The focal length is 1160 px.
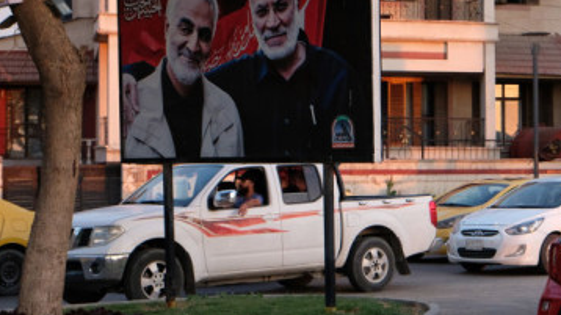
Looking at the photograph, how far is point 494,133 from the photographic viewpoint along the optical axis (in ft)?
119

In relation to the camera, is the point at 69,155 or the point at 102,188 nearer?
the point at 69,155

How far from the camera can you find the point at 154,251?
1443 centimetres

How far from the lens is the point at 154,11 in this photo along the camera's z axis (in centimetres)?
1262

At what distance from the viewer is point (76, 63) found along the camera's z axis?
10.4 m

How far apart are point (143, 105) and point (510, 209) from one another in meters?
8.28

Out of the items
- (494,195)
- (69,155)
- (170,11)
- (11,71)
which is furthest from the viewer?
(11,71)

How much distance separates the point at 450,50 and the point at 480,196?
14162mm

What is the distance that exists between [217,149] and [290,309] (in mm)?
1851

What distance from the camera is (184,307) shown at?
12250 millimetres

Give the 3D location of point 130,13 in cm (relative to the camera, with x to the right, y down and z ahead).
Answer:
(-162, -157, 1279)

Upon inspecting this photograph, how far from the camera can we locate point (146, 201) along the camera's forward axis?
15512 mm

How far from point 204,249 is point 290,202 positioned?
1431mm

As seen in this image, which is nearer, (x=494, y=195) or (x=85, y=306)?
(x=85, y=306)

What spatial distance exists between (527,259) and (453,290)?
221 centimetres

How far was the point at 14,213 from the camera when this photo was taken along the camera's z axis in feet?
54.4

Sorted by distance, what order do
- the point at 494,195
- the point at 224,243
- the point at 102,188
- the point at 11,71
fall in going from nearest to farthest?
1. the point at 224,243
2. the point at 494,195
3. the point at 102,188
4. the point at 11,71

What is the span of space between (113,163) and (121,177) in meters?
1.24

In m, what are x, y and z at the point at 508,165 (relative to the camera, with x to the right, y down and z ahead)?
(6.81, 0.24, 34.27)

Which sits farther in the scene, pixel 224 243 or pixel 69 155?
pixel 224 243

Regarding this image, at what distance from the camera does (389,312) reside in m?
12.1

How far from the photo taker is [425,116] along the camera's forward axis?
1510 inches

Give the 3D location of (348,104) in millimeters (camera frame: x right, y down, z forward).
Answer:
(679, -531, 11547)
